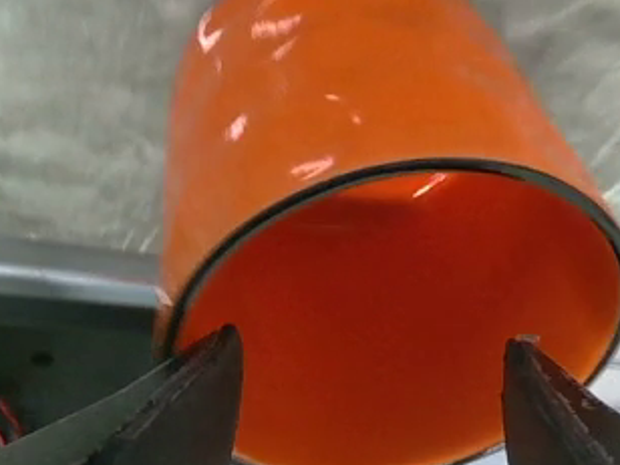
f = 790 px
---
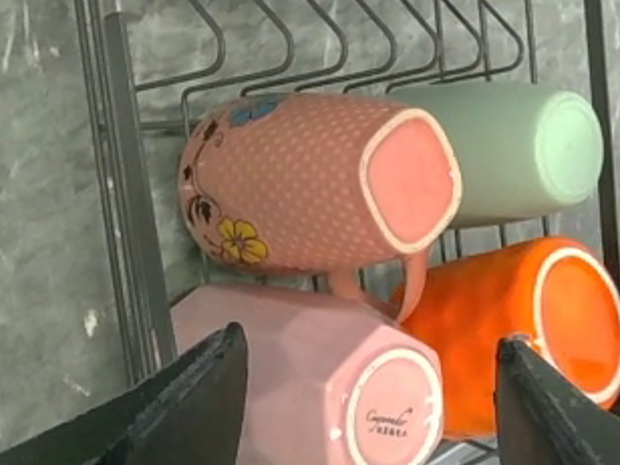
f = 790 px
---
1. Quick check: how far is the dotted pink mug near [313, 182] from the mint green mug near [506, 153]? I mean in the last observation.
About 10.1 centimetres
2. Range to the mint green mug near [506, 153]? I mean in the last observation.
About 34.0 centimetres
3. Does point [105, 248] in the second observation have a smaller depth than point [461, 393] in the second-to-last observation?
No
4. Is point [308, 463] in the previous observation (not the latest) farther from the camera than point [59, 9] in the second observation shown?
No
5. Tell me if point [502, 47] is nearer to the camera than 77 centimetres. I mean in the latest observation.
Yes
